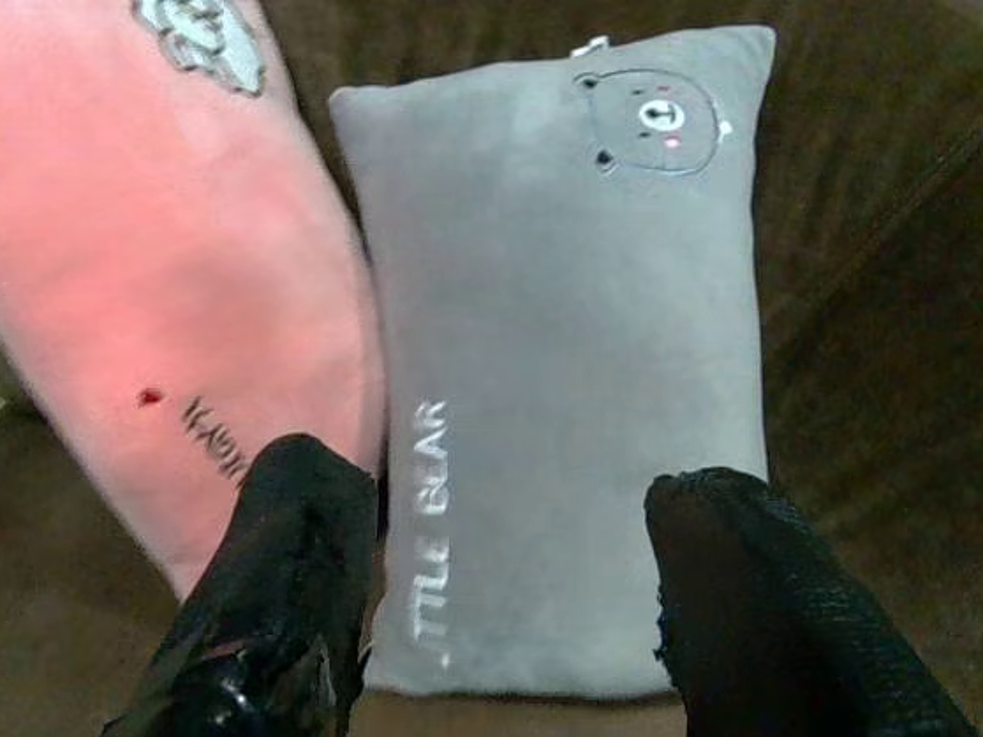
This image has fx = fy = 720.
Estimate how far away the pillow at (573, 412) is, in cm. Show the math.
Real size ≈ 34.9 cm
Opposite edges: (552, 61), (591, 694)
Size in pixels = √((591 − 552)² + (694 − 61)²) = 634 px
Distance = focal length × real size / size in pixels = 720 × 34.9 / 634 = 39.6 cm
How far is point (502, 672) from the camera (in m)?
0.382
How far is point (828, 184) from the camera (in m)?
0.424
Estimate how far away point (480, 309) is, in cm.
38.1
